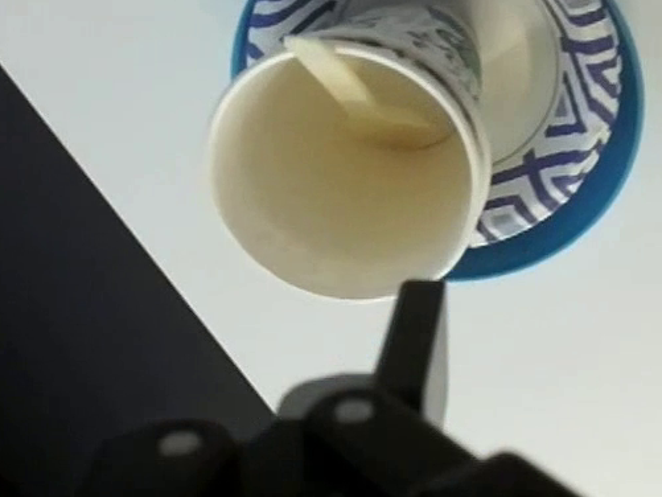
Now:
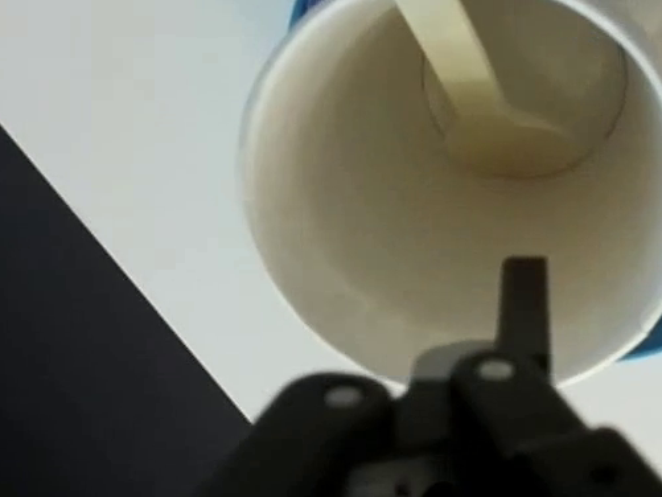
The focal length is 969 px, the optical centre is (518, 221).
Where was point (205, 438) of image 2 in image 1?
[145, 323]
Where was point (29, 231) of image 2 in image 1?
out of view
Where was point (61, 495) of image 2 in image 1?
[14, 365]
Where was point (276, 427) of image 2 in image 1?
on the gripper
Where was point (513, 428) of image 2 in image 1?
on the gripper
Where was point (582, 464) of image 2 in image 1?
on the gripper
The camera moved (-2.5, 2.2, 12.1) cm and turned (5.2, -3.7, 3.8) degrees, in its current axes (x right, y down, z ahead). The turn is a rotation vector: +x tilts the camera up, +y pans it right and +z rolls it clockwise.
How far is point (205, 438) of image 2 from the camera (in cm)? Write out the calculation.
Match in image 1: (145, 323)
Lens distortion: small
With the camera's turn undone = (145, 323) rotated by (-5.2, 3.7, -3.8) degrees = (221, 432)
Disparity in x = 221 - 205 = 16 px
Pixels from centre = 221 - 518 = -297 px
Depth = (focal length * move right - pixels from centre * move ahead) / disparity = (969 * (-2.5) - (-297) * 12.1) / 16 = (-2422.5 - (-3593.7)) / 16 = 1171.2 / 16 = 73.2 cm
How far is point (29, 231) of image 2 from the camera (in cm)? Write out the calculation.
Match in image 1: out of view, so can't triangulate
Depth by eye: about 66.4 cm
